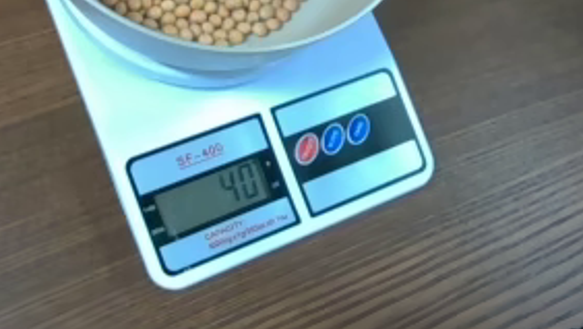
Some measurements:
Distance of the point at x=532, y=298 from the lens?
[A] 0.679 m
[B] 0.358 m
B
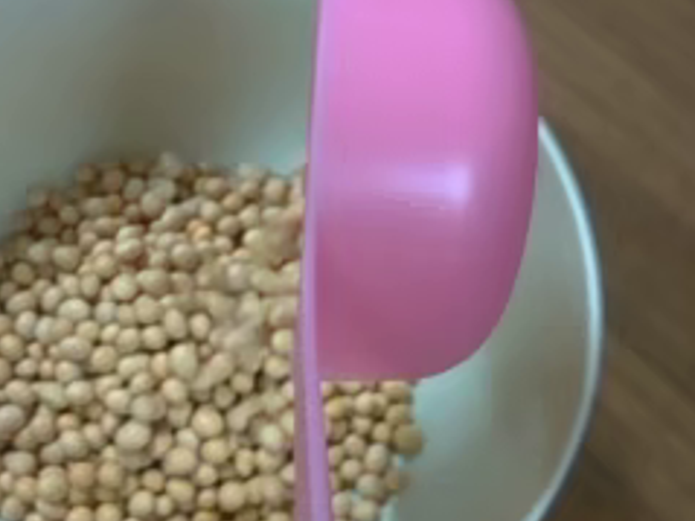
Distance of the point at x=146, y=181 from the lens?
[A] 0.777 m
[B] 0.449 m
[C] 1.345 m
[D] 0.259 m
D
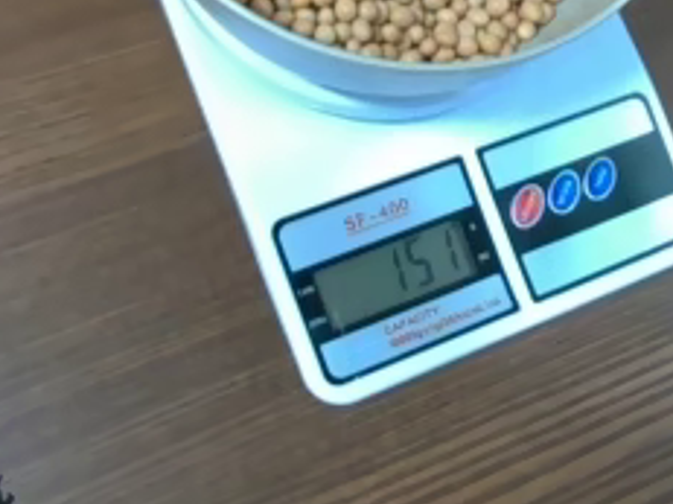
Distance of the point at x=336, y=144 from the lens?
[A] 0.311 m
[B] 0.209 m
A
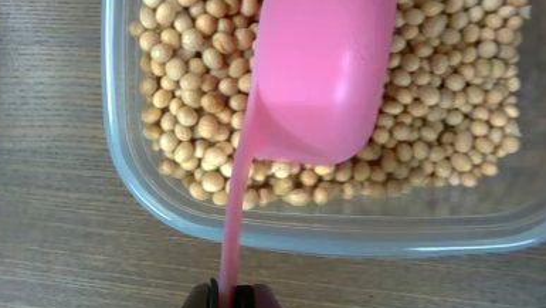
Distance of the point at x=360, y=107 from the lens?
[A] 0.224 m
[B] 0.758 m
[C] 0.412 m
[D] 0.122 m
D
